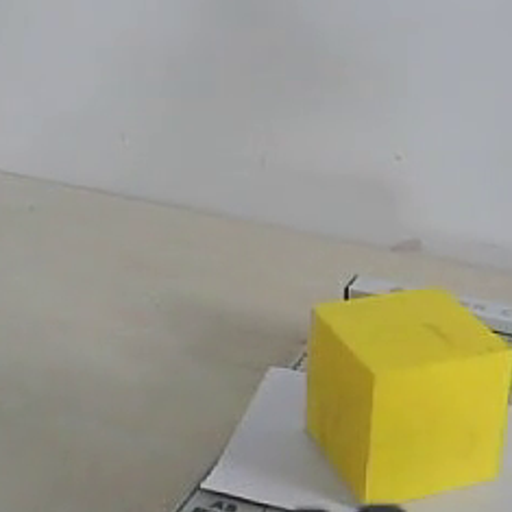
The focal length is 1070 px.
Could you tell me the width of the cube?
about 8.3cm
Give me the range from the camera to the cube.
about 39.1cm
